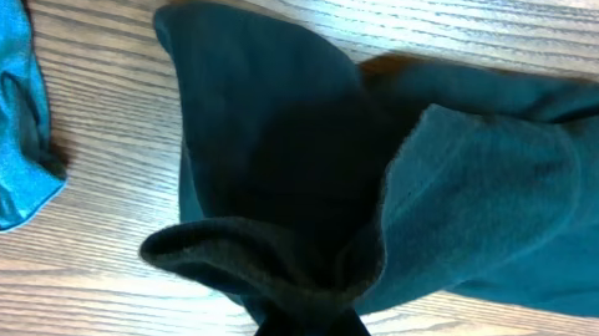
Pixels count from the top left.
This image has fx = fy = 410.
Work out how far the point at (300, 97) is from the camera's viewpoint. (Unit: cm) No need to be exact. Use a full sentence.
The z-distance from the camera to the point at (300, 97) is 20 centimetres.
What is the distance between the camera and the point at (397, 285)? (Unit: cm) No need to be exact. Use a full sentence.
The distance between the lens and the point at (397, 285) is 24 centimetres.
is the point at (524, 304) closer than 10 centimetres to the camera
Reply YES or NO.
NO.
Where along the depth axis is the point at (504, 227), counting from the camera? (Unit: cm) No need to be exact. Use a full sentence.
The point at (504, 227) has a depth from the camera of 23 centimetres.
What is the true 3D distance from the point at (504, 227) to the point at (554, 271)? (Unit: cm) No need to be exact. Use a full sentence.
distance from the point at (504, 227) to the point at (554, 271) is roughly 8 centimetres
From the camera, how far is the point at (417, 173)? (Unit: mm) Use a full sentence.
The point at (417, 173) lies at roughly 218 millimetres from the camera.
